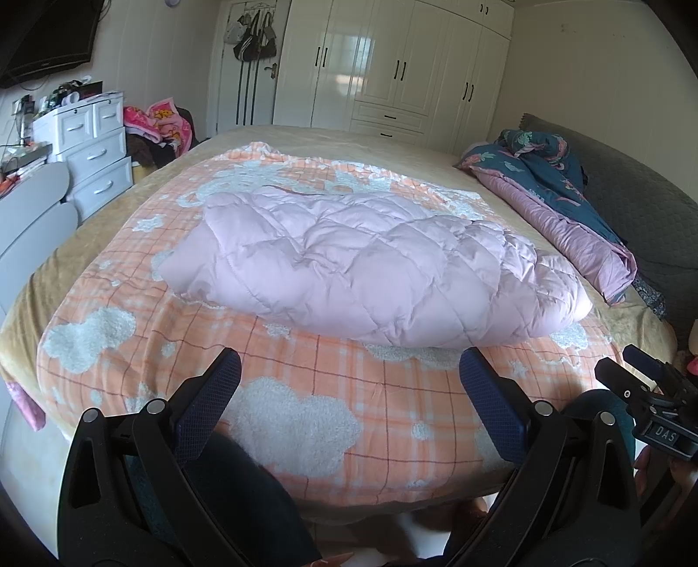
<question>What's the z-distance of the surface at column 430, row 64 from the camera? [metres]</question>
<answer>I'd say 2.034 m.</answer>
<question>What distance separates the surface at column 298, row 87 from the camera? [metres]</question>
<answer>Around 2.162 m.</answer>
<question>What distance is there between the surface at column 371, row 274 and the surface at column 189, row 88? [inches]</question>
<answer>Roughly 126.9 in.</answer>
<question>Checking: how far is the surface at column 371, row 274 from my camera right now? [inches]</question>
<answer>It's about 9.4 in away.</answer>
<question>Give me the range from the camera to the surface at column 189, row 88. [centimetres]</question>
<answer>I'd say 199.1 cm.</answer>
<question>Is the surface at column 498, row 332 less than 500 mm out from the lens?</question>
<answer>Yep</answer>
